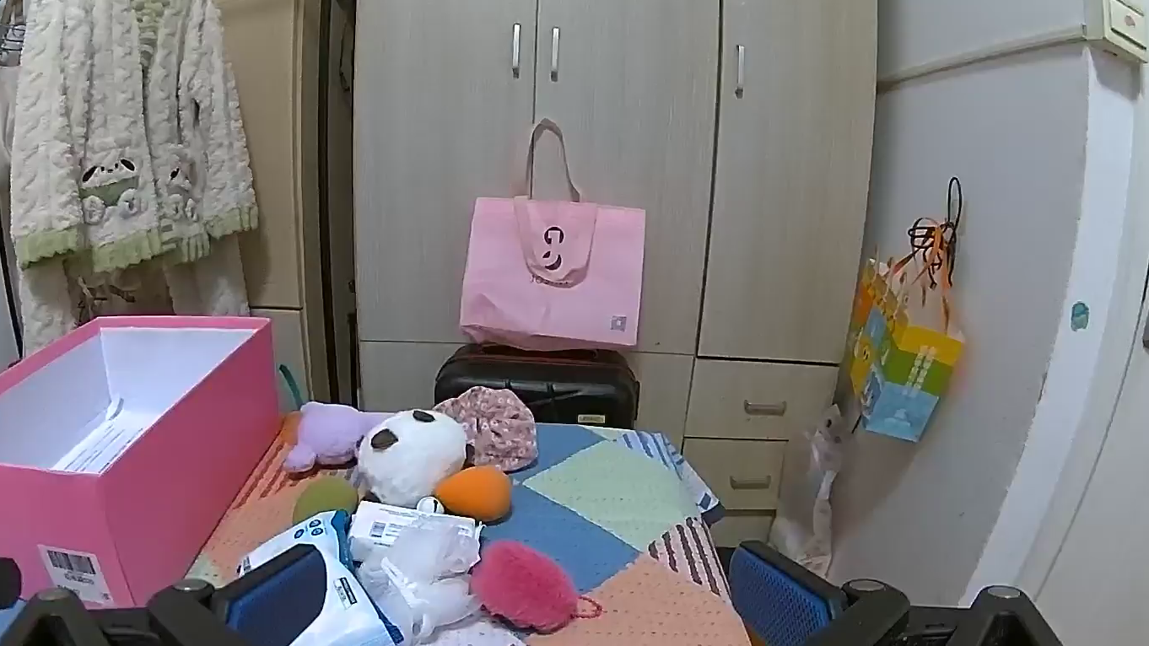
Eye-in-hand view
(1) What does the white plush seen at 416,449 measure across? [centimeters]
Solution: 7.9
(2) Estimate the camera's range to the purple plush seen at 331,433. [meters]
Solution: 0.495
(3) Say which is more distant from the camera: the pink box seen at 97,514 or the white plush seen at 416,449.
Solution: white plush
